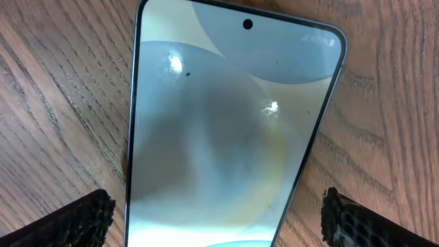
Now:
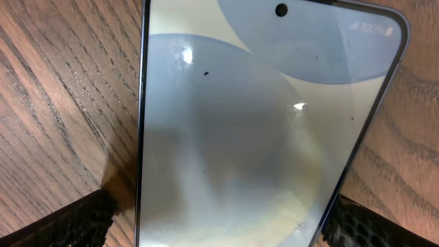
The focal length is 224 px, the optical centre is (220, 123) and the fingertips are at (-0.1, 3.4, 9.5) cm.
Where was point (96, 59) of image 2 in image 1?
[85, 61]
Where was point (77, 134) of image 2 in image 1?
[69, 128]
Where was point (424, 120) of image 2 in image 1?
[364, 109]
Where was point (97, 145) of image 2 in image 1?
[86, 137]
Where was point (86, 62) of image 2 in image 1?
[77, 64]
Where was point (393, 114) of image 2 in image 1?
[339, 104]
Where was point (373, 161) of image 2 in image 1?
[327, 145]
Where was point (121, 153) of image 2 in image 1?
[108, 143]
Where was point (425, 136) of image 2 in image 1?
[367, 123]
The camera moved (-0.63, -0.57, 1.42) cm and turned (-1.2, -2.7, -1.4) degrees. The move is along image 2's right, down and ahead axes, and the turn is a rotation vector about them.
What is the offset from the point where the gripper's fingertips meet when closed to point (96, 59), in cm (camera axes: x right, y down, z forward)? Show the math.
Match in image 1: (85, 61)
Lens distortion: small
With the camera's turn undone = (85, 61) rotated by (1.2, 2.7, 1.4) degrees = (100, 55)
Parallax in x = 100 - 96 = 4 px, too small to triangulate
Depth ≈ 7.6 cm
Right of the camera = (x - centre x) * depth / focal length = (96 - 220) * 7.6 / 224 = -4.2 cm
Down from the camera = (y - centre y) * depth / focal length = (59 - 123) * 7.6 / 224 = -2.2 cm
From the fingertips = (right, down, depth) - fingertips = (-4.2, -2.2, 7.6) - (-0.1, 3.4, 9.5) = (-4.1, -5.6, -1.9) cm
Would closing now pinch that exact spot? no
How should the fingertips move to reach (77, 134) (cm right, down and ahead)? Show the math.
Match in image 1: (69, 128)
Lens distortion: small
With the camera's turn undone = (69, 128) rotated by (1.2, 2.7, 1.4) degrees = (84, 120)
Parallax in y = 120 - 134 = -14 px
Pixels from centre = 120 - 123 = -3 px
Depth = (focal length * move down - pixels from centre * move ahead) / parallax = (224 * (-0.57) - (-3) * 1.42) / (-14) = (-127.68 - (-4.26)) / (-14) = -123.42 / (-14) = 8.8 cm
Right of the camera = (x - centre x) * depth / focal length = (77 - 220) * 8.8 / 224 = -5.6 cm
Down from the camera = (y - centre y) * depth / focal length = (134 - 123) * 8.8 / 224 = 0.4 cm
From the fingertips = (right, down, depth) - fingertips = (-5.6, 0.4, 8.8) - (-0.1, 3.4, 9.5) = (-5.5, -3.0, -0.7) cm
Would closing now pinch that exact spot? no
